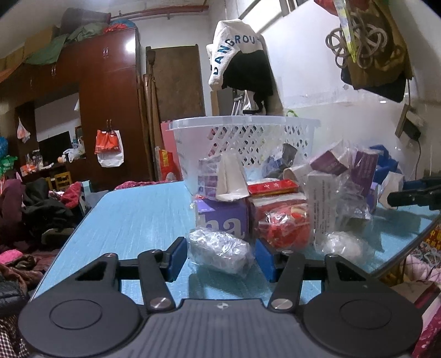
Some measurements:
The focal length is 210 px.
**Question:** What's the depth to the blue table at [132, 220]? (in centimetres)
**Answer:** 27.0cm.

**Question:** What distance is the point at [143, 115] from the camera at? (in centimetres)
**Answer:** 226.5cm.

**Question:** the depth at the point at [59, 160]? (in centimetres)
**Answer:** 209.4cm.

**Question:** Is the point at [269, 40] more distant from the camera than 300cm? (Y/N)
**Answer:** N.

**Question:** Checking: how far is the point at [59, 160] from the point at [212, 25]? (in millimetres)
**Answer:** 2907mm.

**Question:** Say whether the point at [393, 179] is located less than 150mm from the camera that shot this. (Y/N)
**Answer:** N.

